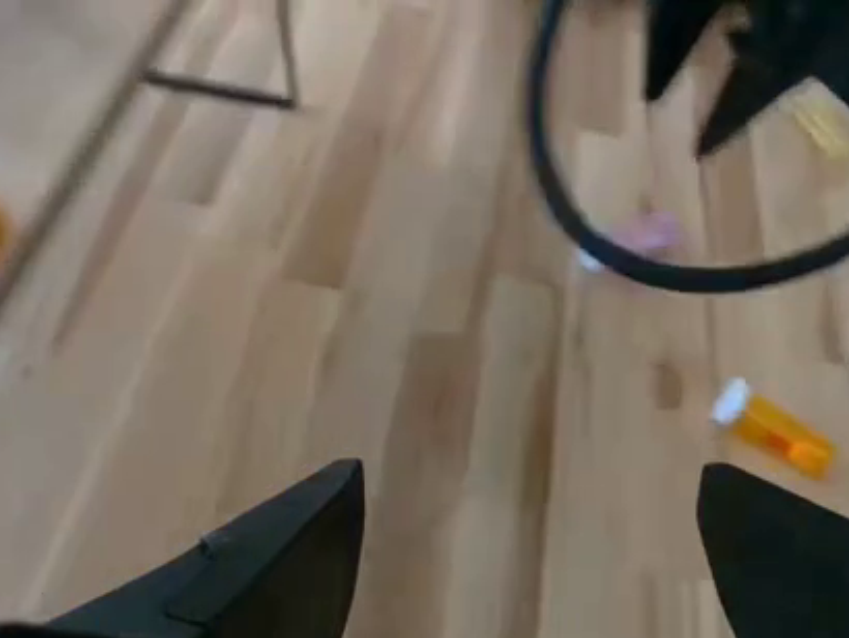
Along the approach vector, what's the offset from the TCP to the white cap seen at (732, 404) (centimetres)? -> Close to 25.1 cm.
Relative to the gripper, how far over to the left or right is the white cap seen at (732, 404) (centimetres)? -> Roughly 12.7 cm right for the white cap seen at (732, 404).
